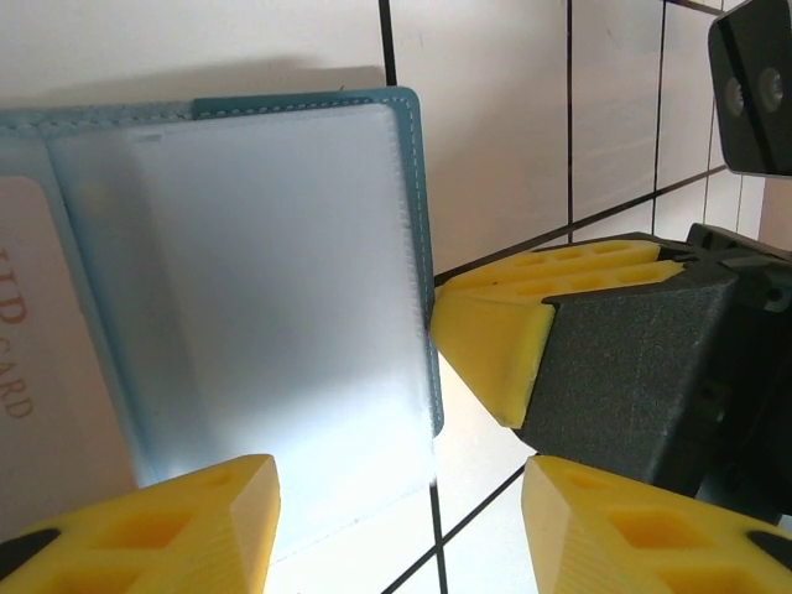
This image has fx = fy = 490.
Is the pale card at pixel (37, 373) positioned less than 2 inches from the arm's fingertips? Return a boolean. False
